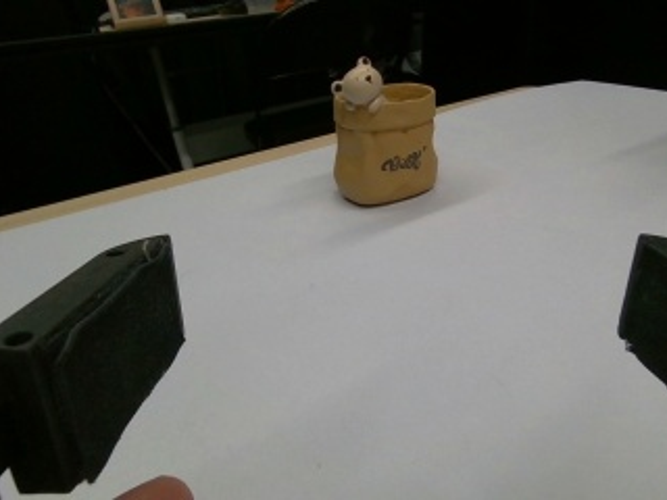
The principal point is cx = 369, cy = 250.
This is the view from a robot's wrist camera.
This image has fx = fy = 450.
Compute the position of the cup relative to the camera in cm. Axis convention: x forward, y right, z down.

[33.0, 1.3, -7.5]

